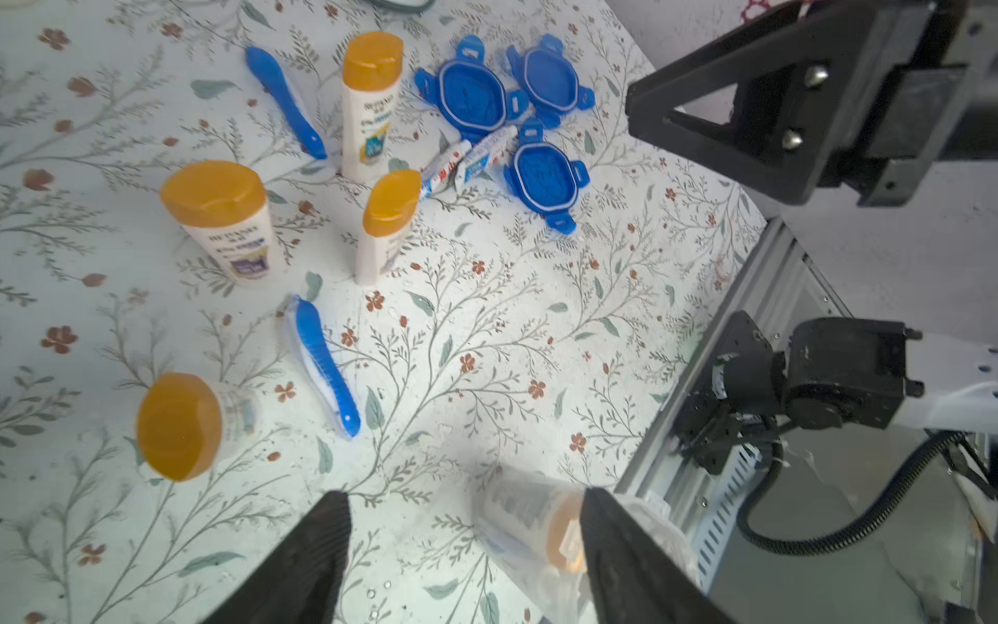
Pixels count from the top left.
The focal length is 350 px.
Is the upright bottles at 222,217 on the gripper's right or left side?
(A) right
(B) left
(B)
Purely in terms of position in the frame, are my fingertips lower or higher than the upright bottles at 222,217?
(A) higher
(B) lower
(B)
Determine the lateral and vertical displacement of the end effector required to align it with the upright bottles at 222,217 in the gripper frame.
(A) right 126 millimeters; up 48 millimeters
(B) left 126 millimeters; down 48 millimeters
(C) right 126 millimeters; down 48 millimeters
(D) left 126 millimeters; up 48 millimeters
(D)
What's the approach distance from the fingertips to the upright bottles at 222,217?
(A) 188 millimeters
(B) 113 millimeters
(B)
